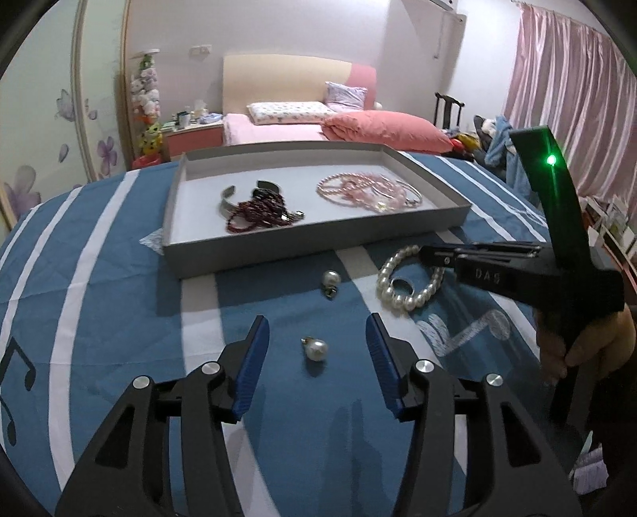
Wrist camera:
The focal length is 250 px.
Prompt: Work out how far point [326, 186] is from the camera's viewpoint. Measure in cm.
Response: Roughly 30.5cm.

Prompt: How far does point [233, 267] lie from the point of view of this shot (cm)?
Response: Roughly 18.4cm.

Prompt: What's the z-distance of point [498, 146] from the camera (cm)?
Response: Roughly 145.0cm.

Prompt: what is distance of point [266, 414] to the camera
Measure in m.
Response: Roughly 0.113m.

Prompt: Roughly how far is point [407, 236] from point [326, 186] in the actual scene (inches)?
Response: Roughly 4.8in.

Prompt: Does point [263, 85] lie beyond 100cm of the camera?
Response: Yes.

